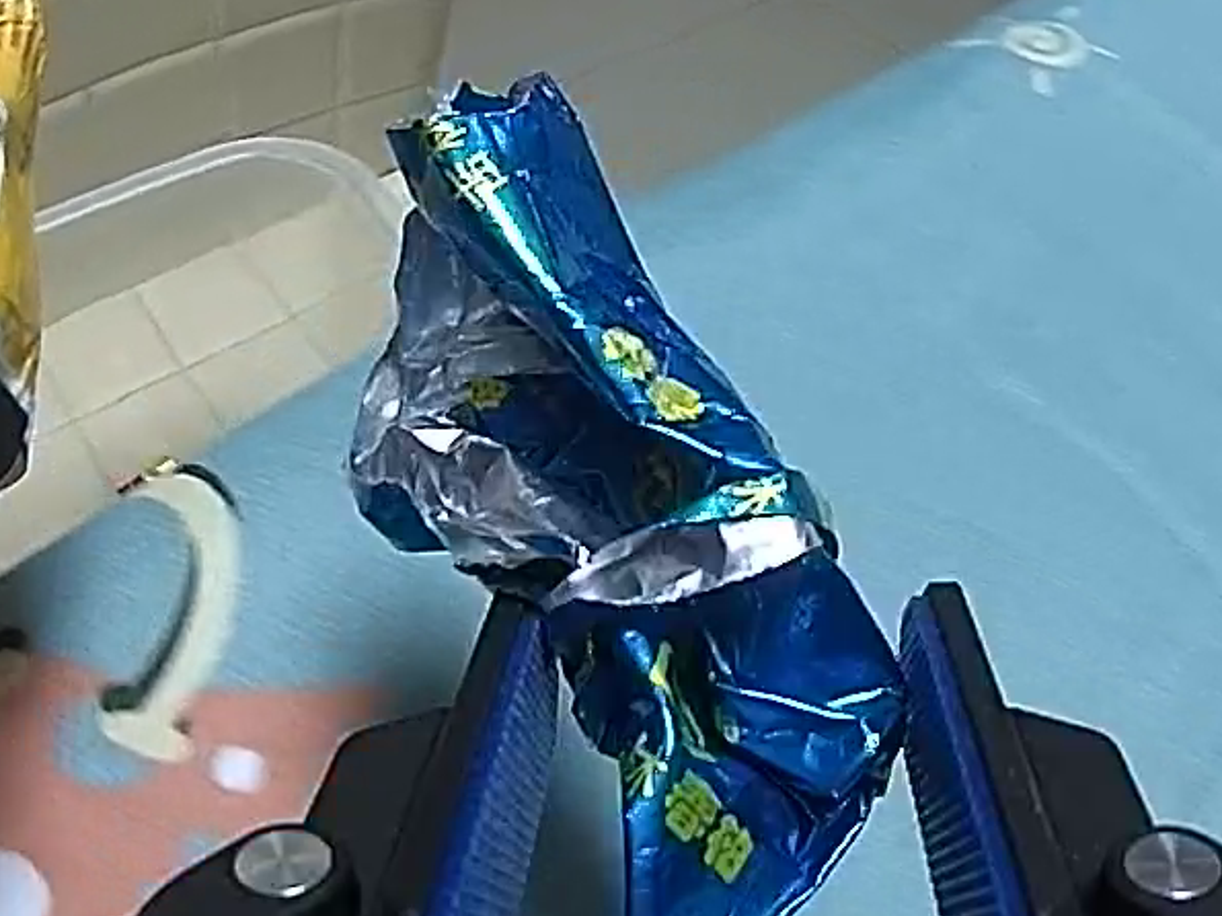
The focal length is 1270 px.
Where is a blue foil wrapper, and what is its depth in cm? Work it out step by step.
Position in the image: (647, 532)
Edge pixels: (396, 131), (798, 911)
Apparent size = √((798 - 396)² + (911 - 131)²) = 877 px
Actual size ≈ 8.6 cm
Depth = focal length · actual size / apparent size = 1270 · 8.6 / 877 = 12.5 cm
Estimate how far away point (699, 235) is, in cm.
25.8
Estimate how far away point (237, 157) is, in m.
0.591
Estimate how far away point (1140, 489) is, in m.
0.233
